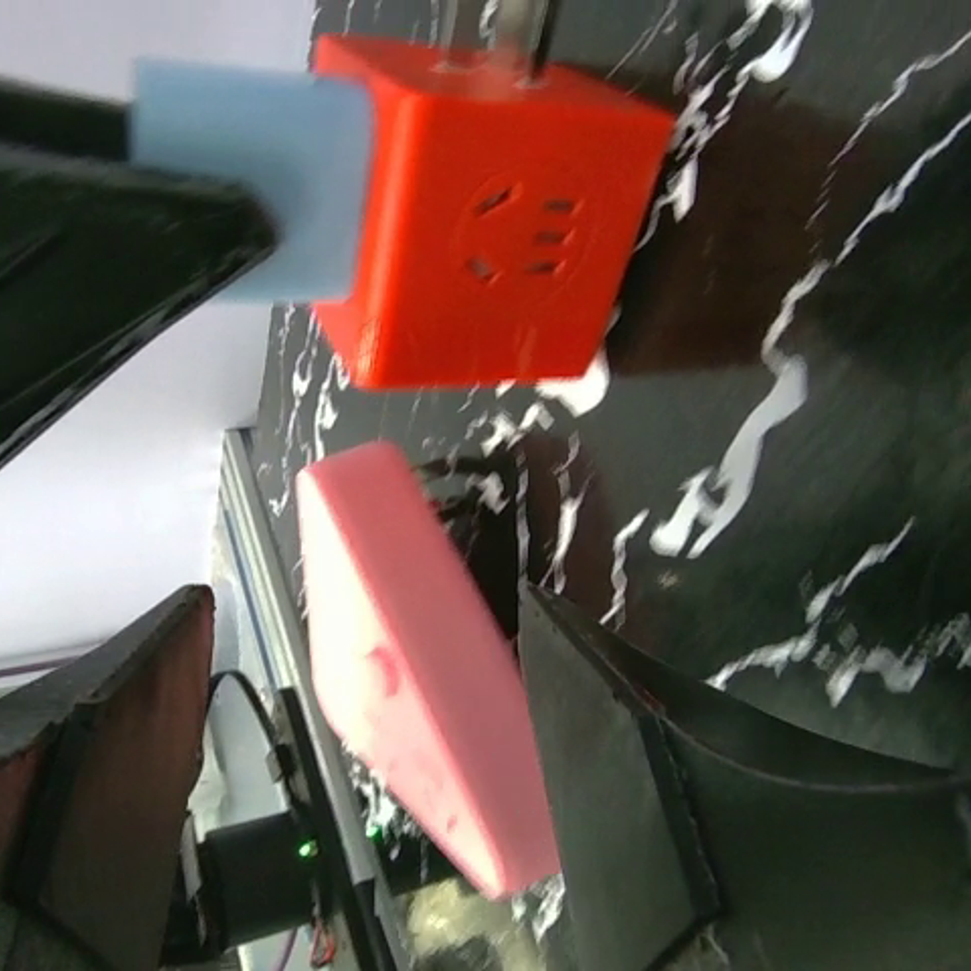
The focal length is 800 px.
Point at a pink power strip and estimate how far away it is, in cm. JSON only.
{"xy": [417, 686], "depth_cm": 21.2}
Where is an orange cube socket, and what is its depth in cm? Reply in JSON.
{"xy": [512, 187], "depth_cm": 14.5}
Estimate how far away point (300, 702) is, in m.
0.49
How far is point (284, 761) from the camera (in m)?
0.49
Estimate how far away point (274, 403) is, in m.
0.47
